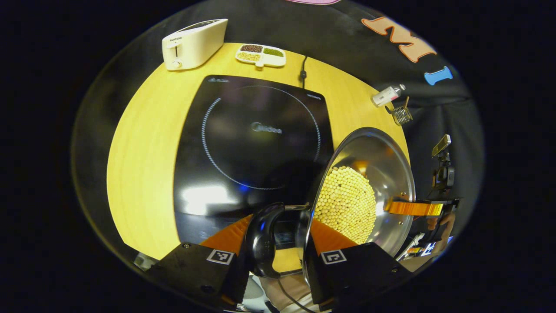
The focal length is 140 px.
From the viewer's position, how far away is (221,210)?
0.542 feet

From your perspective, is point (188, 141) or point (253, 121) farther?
point (253, 121)

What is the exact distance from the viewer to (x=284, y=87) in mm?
248

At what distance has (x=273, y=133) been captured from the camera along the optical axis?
0.713ft

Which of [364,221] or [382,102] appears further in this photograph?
[382,102]

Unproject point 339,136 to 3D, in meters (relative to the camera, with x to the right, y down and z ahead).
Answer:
(0.162, -0.068, 0.335)

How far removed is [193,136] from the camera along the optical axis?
17.5 centimetres

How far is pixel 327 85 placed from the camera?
14.86 inches

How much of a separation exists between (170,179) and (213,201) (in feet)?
0.314

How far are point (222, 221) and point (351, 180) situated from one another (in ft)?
0.664

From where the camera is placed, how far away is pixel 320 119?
261 mm

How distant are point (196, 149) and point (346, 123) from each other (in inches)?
15.00

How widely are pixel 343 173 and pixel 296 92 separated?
20.1 cm

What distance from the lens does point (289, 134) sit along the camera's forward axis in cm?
22.8

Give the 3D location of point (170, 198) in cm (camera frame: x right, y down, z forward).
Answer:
(-17.5, 7.2, 16.8)

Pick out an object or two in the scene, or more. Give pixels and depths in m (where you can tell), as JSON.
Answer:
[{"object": "tabletop", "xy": [143, 143]}, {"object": "black induction cooktop", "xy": [252, 143], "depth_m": 0.203}, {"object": "steel pot", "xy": [382, 165], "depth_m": 0.192}]

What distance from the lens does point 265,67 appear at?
31.2cm

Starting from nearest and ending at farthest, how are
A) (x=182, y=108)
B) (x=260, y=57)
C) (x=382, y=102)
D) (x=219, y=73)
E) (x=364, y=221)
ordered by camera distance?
(x=364, y=221)
(x=182, y=108)
(x=219, y=73)
(x=260, y=57)
(x=382, y=102)
